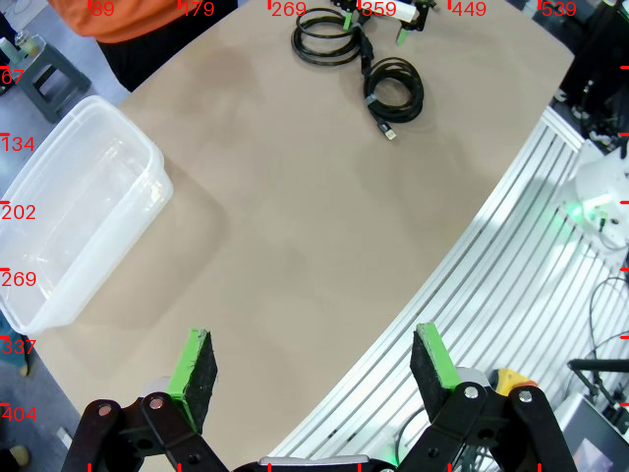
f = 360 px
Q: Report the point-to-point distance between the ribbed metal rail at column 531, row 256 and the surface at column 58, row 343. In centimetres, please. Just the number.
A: 88.8
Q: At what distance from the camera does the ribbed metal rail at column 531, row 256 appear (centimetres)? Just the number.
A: 62.9
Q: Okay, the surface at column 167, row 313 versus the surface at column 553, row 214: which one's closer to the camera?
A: surface at column 167, row 313
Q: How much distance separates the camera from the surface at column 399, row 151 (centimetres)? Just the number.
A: 52.4
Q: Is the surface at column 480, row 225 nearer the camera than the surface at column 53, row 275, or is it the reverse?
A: surface at column 53, row 275
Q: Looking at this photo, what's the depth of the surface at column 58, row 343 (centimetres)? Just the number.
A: 46.6
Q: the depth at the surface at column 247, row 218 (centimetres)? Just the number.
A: 50.5
